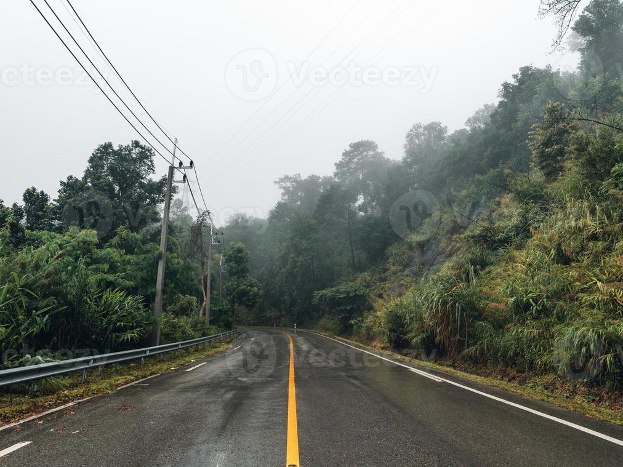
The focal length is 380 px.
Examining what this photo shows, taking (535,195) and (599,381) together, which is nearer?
(599,381)

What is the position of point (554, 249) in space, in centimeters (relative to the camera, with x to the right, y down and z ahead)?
(683, 46, 1111)

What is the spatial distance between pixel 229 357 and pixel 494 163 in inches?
1192

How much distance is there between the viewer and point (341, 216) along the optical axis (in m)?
53.9

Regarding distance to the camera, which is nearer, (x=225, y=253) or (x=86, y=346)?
(x=86, y=346)

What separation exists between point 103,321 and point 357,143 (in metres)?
61.2

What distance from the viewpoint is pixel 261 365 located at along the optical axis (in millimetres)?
11887

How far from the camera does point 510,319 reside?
36.2 feet

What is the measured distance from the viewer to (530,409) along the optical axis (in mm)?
6087

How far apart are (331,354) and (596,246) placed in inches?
405

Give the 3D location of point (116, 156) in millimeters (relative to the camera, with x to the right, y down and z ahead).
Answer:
(-15299, -5994, 29046)

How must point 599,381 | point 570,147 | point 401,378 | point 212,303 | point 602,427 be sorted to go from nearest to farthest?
point 602,427, point 599,381, point 401,378, point 570,147, point 212,303

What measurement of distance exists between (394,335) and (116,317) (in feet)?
39.4

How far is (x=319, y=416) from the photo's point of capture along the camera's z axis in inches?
212

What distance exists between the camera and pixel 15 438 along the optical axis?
441cm

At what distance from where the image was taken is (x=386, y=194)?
53.9 metres

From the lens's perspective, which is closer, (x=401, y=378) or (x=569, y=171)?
(x=401, y=378)

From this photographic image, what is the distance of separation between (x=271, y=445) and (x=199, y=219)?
23962mm

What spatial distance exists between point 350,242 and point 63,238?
38.0 m

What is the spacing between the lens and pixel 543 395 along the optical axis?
7.46m

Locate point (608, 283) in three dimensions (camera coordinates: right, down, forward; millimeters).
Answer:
(6240, 1069, 8350)

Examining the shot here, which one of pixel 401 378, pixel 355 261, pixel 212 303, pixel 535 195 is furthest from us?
pixel 355 261

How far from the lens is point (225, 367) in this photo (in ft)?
37.9
